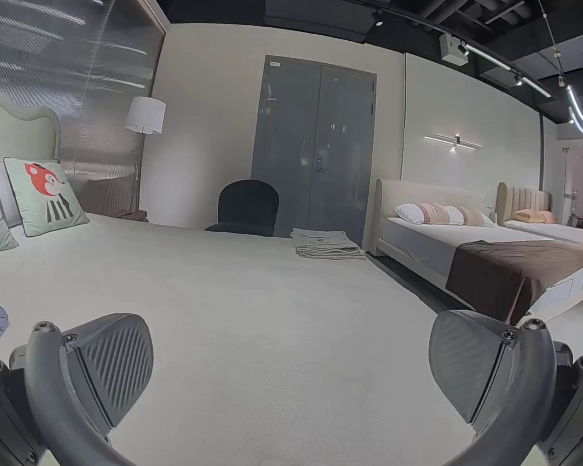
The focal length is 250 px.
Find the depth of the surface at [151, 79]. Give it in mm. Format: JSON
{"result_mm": 2342}
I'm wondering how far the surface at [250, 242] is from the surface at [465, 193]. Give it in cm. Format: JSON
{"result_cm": 318.4}
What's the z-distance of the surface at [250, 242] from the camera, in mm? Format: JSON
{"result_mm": 1220}
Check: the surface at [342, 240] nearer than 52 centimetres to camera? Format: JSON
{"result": false}
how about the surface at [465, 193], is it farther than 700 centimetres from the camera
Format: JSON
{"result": false}
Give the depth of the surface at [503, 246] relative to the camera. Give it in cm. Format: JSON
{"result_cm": 143.8}
